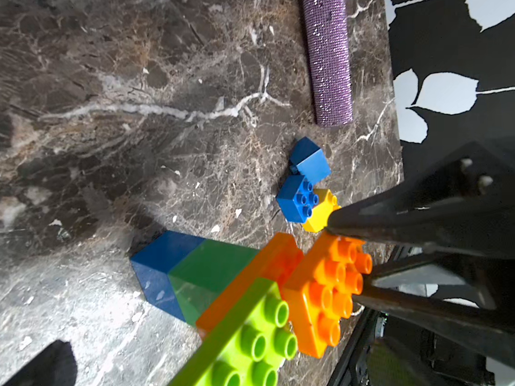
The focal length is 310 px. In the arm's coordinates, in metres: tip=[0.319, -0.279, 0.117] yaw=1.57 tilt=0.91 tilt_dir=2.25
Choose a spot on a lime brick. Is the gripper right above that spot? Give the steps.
Lime brick: pixel (229, 376)
Spot straight below the gripper: (85, 284)
Offset right in the image ≈ 0.007 m
Offset up in the image ≈ -0.010 m
Image right, in the arm's axes = (cos(yaw), sin(yaw)) = (cos(1.57), sin(1.57)) = (0.001, 1.000)
Image up, in the arm's axes = (-sin(yaw), cos(yaw)) = (-1.000, 0.001)
Move = offset right × image right + offset up × image up = 0.007 × (0.001, 1.000) + (-0.010) × (-1.000, 0.001) = (0.010, 0.007) m
New position = tip + move = (0.319, -0.279) + (0.010, 0.007) = (0.329, -0.272) m
Distance to move = √(0.010² + 0.007²) = 0.012 m
Lined up (within 0.02 m)? 0.012 < 0.02, so yes
